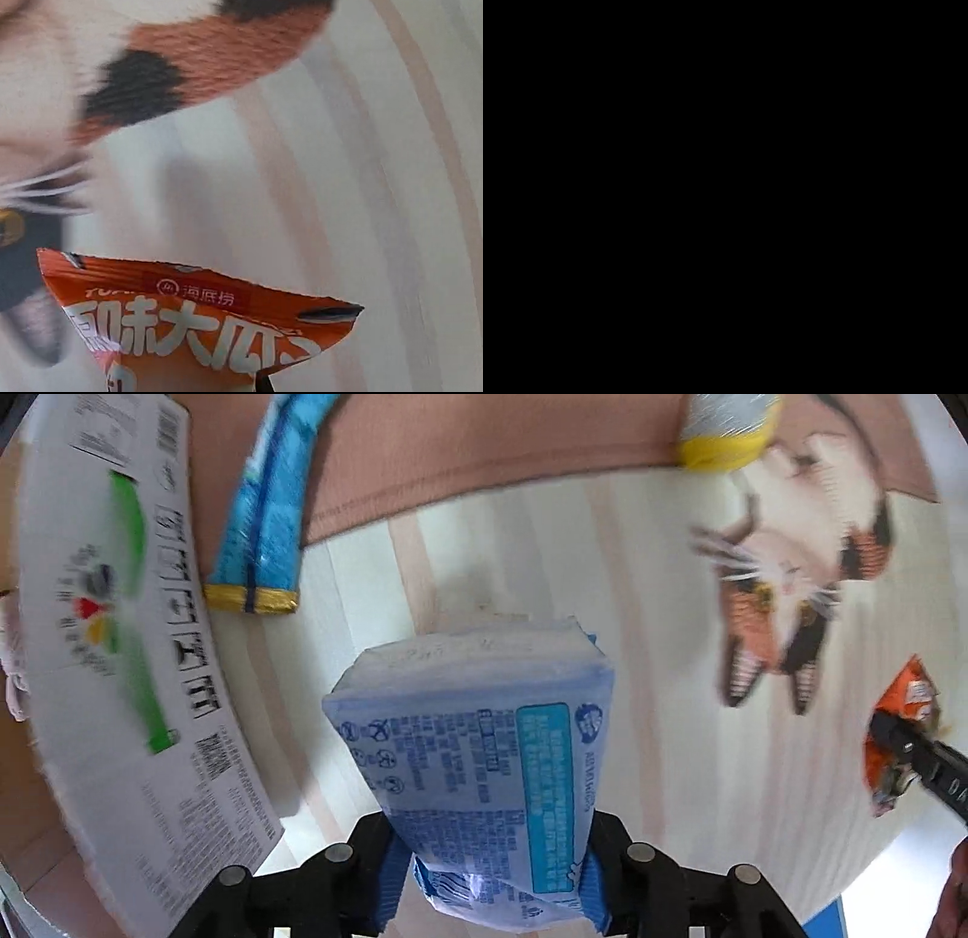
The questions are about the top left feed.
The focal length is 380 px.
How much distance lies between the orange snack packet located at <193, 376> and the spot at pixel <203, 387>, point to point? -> Somewhere around 4 mm.
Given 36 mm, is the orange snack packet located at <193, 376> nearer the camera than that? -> nope
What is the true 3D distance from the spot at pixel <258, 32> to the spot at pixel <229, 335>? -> Somewhere around 127 mm.
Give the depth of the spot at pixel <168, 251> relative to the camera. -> 150 mm from the camera.
